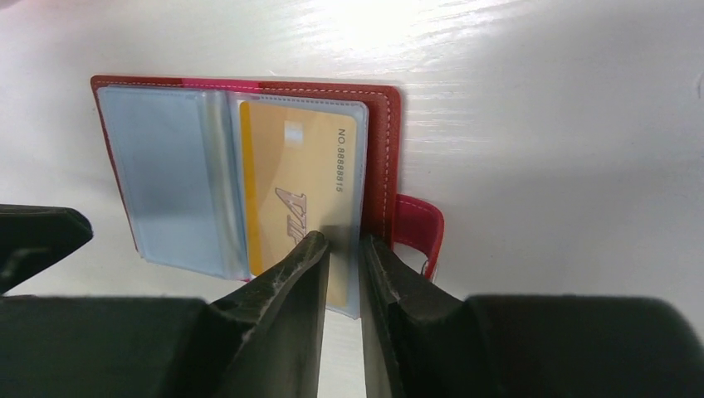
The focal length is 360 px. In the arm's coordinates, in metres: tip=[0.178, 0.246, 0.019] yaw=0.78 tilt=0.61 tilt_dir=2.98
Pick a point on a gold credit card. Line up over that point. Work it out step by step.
Gold credit card: at (299, 141)
Where the gripper would land: (343, 241)
Error right in the picture ≈ -0.021 m
Error up in the picture ≈ 0.040 m
Picture right, in the arm's axes = (cos(yaw), sin(yaw)) = (cos(0.78), sin(0.78)) = (0.711, 0.703)
Picture up, in the arm's axes = (-sin(yaw), cos(yaw)) = (-0.703, 0.711)
Move = error right × picture right + error up × picture up = -0.021 × (0.711, 0.703) + 0.040 × (-0.703, 0.711) = (-0.043, 0.014) m
Goal = tip + move = (0.178, 0.246) + (-0.043, 0.014) = (0.135, 0.260) m
Length of the move = √((-0.043)² + 0.014²) = 0.045 m
Lined up before the move (within 0.02 m)? 0.045 ≥ 0.02, so no
